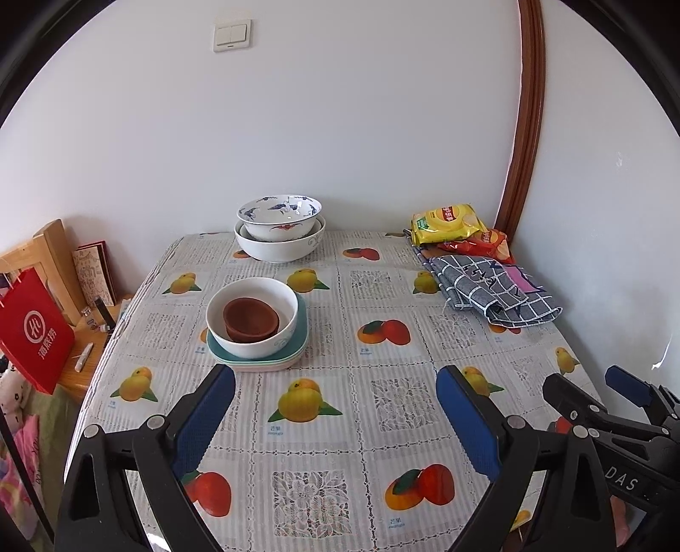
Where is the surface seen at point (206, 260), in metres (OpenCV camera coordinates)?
(-0.288, -0.079, 0.529)

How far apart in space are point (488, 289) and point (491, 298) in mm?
92

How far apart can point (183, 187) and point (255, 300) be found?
456mm

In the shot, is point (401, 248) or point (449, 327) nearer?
point (449, 327)

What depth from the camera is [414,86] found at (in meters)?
0.468

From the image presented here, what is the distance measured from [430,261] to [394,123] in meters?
0.355

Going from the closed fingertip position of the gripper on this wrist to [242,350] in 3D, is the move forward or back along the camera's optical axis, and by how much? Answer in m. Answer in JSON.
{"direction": "forward", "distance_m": 0.156}

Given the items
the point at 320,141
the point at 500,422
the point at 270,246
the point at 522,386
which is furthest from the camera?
the point at 320,141

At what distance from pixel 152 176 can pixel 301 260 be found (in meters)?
0.485

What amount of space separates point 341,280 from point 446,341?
22.2cm

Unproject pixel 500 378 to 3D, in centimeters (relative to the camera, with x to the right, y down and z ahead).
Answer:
(25.6, 13.0, 33.5)

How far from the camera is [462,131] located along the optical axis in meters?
0.546

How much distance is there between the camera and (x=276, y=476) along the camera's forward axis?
0.738ft

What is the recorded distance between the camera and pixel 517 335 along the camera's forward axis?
0.406 metres

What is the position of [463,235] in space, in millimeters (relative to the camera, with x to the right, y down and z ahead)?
(299, -143, 552)

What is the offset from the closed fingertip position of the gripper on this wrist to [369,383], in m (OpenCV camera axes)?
(0.044, 0.081, 0.200)

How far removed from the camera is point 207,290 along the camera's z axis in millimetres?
453

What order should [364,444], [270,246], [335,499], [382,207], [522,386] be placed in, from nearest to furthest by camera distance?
[335,499] → [364,444] → [522,386] → [270,246] → [382,207]

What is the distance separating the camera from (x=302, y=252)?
505mm

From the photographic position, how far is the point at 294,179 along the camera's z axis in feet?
1.946

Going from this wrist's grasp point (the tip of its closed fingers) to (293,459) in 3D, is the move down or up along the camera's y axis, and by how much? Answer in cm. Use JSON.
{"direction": "down", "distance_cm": 14.4}

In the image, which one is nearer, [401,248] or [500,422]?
[500,422]

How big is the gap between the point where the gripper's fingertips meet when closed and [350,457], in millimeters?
188

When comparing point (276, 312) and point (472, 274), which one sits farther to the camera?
point (472, 274)

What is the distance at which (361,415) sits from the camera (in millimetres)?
294

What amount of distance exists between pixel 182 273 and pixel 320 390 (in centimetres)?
38.5

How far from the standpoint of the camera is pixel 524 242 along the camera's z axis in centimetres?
64.5
